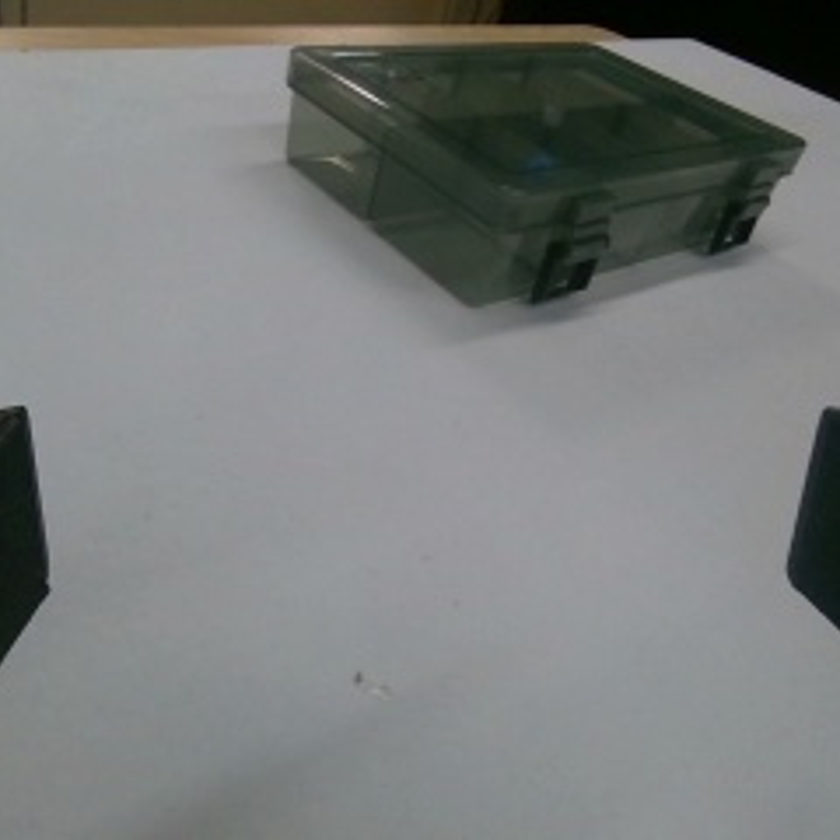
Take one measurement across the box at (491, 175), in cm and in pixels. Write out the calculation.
Real size ~ 22.0 cm
Edge pixels: (303, 178), (793, 171)
Apparent size = sqrt((793 - 303)**2 + (178 - 171)**2) = 490 px
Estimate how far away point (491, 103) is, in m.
0.331
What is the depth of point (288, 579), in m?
0.171
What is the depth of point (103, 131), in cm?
32.8
